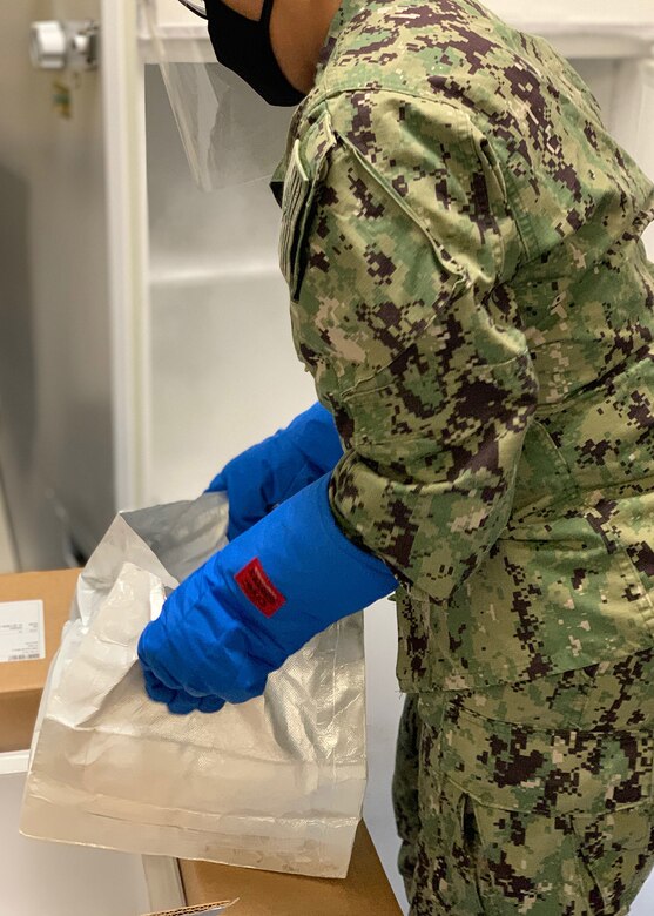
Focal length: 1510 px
1. How much further from the lens than the shoulder pocket @ <301, 199> is the white plastic bag @ <193, 759>? A rough figure will do.
244 millimetres
2. From this vantage point, how far off is the surface at <133, 254>? A rough figure will do.
1661 millimetres
3. In this picture, how far from the camera is the red label on glove @ <260, 588>? A rough figure will do.
1164 millimetres
4. Judging from the image, how far is the red label on glove @ <260, 588> from the white plastic bag @ <193, 759>? A rough figure will do.
202 millimetres
5. what is distance of the shirt sleeve to the camera
A rough figure will do.
1034 millimetres
6. Measure the surface at <485, 305> to the shirt sleeve @ <415, 332>, straight line. A rough figure will do.
59 millimetres
